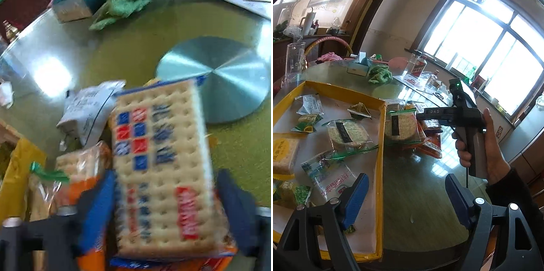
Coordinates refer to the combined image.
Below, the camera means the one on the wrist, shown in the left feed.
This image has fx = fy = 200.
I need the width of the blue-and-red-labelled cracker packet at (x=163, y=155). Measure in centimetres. About 5.4 centimetres across.
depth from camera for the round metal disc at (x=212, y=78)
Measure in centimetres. Roughly 19.0 centimetres from the viewpoint.
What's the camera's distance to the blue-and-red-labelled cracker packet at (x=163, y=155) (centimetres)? About 11.0 centimetres from the camera.
